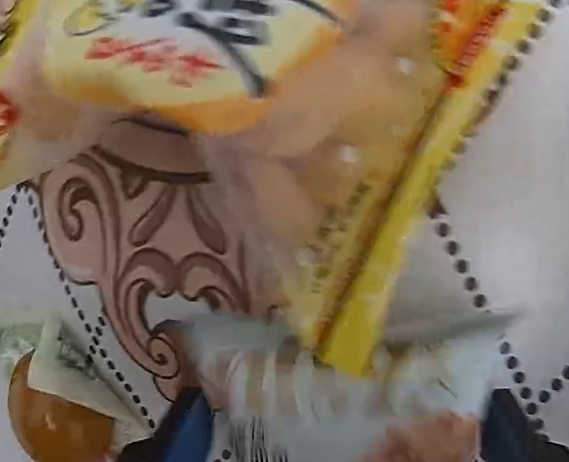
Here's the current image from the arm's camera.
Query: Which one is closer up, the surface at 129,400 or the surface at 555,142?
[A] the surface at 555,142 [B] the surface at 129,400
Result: [A] the surface at 555,142
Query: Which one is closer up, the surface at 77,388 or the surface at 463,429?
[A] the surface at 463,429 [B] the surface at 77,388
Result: [A] the surface at 463,429
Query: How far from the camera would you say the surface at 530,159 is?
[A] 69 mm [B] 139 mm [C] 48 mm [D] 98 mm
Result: [D] 98 mm
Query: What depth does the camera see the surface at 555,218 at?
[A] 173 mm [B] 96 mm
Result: [B] 96 mm
